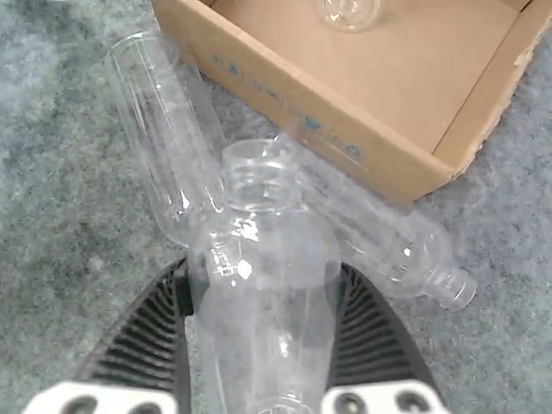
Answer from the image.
Input: How far away does the surface at <31, 192> sit from the point where this was shot?
(1) 20 centimetres
(2) 35 centimetres
(3) 115 centimetres
(4) 64 centimetres
Output: (1)
Input: Now find how far the surface at <224, 47> is from the surface at <423, 257>.
(1) 24 centimetres
(2) 14 centimetres
(3) 41 centimetres
Output: (2)
Input: Does the surface at <371, 243> lie farther from the camera than the surface at <267, 53>?
(1) Yes
(2) No
Output: (1)
Input: how far is the surface at <86, 237> from the surface at <90, 37> in real life
(1) 11 centimetres
(2) 6 centimetres
(3) 3 centimetres
(4) 21 centimetres
Output: (1)
